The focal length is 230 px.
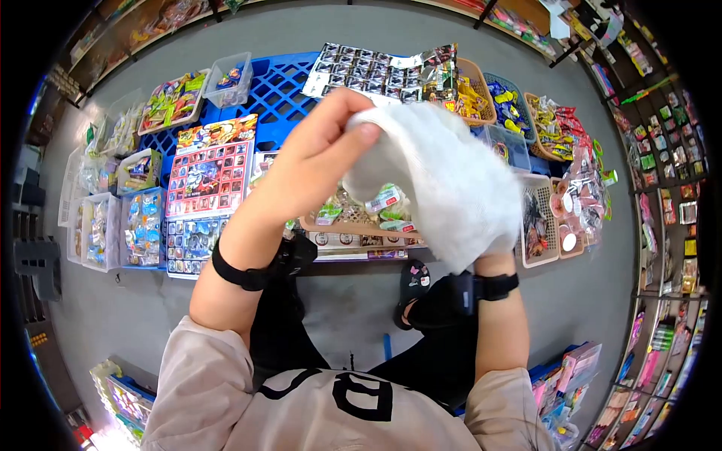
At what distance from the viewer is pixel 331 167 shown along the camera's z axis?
152 mm

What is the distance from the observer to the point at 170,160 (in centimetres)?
60.5

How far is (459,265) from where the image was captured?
0.23 m

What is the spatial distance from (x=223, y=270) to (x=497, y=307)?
1.148ft

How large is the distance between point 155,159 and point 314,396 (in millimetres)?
902

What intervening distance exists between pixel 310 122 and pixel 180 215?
709mm

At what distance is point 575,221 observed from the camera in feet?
2.14

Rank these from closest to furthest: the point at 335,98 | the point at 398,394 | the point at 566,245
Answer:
1. the point at 335,98
2. the point at 398,394
3. the point at 566,245

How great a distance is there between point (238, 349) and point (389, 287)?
2.068 ft

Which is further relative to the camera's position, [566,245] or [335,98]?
[566,245]

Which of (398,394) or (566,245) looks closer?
(398,394)

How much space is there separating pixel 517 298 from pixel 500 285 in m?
0.04

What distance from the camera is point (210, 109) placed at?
0.63 m

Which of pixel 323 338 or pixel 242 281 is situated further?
pixel 323 338

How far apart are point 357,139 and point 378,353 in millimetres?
821

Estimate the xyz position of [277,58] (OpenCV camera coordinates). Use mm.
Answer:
(-332, -683, 664)

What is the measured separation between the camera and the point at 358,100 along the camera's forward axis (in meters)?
0.15

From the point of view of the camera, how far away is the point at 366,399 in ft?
0.72

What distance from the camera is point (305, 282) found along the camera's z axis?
778 mm

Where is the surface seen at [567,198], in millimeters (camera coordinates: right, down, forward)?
(787, -135, 615)

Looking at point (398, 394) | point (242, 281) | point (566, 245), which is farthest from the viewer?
point (566, 245)

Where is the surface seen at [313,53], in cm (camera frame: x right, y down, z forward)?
(-19.1, -69.8, 68.2)

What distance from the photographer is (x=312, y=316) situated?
0.76 meters
